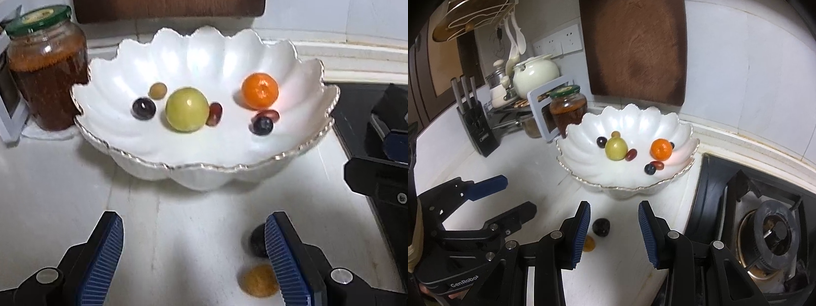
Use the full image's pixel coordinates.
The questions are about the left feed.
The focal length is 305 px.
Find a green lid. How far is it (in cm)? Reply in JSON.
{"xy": [39, 21], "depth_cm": 28.7}
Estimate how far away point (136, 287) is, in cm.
21.6
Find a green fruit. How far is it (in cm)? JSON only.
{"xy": [186, 109], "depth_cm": 32.0}
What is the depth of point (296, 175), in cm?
29.8
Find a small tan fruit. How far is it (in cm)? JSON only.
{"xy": [258, 281], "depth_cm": 19.6}
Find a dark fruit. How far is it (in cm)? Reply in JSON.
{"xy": [255, 242], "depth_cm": 22.4}
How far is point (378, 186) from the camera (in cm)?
11.7
